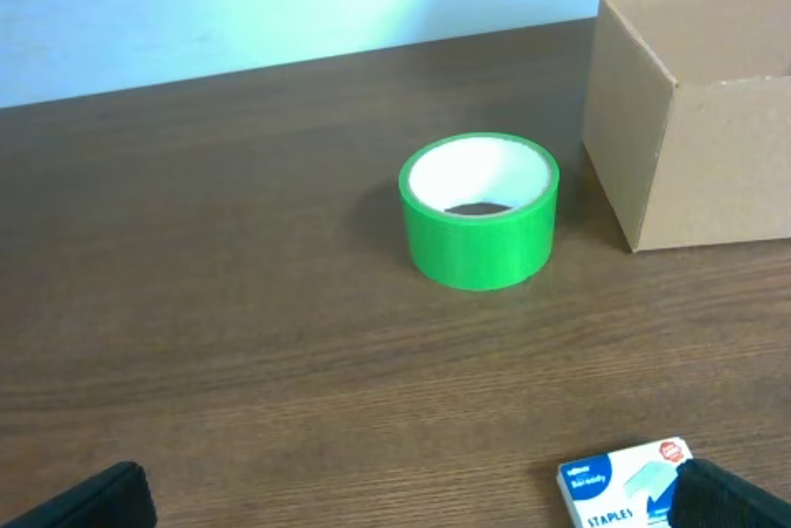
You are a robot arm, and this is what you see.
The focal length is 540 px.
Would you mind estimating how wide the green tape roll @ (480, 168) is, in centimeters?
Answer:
About 8.2 centimeters.
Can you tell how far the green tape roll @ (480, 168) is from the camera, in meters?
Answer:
About 0.343 meters.
